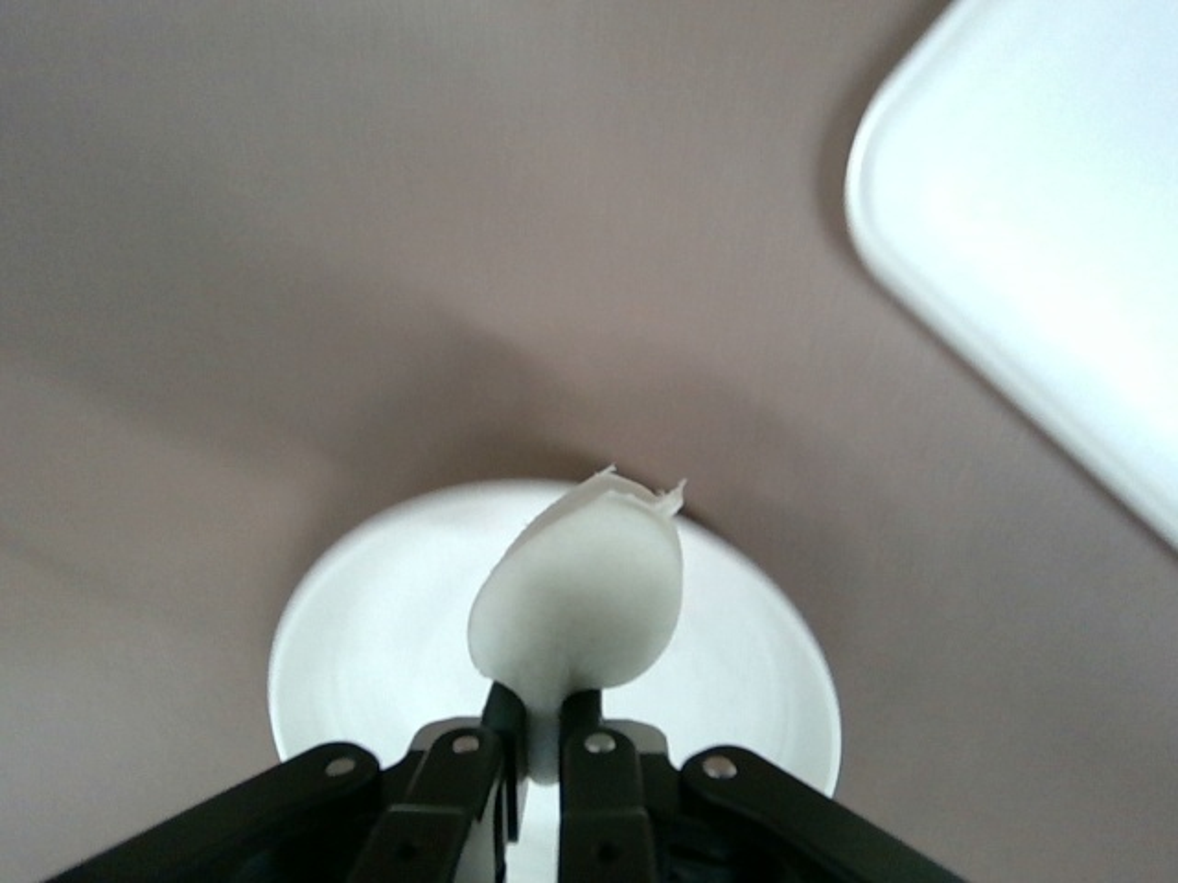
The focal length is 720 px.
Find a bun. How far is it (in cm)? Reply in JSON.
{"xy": [578, 585], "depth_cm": 12.7}
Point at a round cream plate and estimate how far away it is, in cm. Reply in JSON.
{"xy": [369, 626], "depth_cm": 24.9}
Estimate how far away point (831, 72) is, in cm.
19.0
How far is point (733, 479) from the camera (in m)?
0.231
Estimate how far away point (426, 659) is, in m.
0.258
